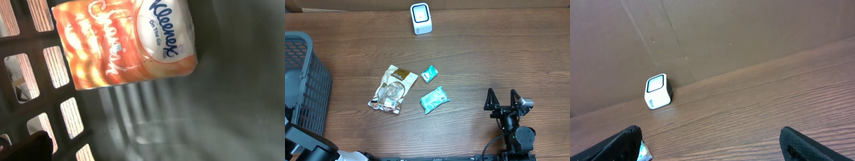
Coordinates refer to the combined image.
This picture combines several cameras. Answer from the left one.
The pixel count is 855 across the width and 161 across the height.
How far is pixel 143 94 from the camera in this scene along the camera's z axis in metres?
0.155

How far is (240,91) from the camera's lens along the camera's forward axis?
0.128 metres

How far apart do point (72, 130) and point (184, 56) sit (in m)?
0.091

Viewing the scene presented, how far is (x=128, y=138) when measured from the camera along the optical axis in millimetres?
171

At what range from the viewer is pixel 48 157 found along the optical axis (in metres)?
0.103

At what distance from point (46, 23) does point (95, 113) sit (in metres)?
0.070

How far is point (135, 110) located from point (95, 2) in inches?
3.22

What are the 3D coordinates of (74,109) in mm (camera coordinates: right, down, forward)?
(-45, 19, 152)

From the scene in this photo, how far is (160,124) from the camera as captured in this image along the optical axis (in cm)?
15.7

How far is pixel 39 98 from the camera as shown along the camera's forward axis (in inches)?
5.12

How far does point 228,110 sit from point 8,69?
127mm

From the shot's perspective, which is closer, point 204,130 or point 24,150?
point 24,150

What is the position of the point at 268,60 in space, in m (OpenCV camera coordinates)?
(0.073, -0.011, 0.117)

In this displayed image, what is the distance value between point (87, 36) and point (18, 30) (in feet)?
0.118

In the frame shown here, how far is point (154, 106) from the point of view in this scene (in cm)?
15.4

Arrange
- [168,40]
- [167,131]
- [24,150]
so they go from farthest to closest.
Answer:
[167,131] > [168,40] > [24,150]

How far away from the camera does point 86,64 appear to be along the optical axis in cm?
13.0

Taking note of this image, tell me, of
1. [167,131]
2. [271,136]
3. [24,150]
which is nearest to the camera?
[24,150]

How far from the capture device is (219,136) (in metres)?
0.142

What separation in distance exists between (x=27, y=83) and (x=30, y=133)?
0.088 feet

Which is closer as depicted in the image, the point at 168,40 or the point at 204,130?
the point at 168,40

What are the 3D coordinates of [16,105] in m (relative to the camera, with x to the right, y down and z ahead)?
(-0.065, 0.013, 0.118)
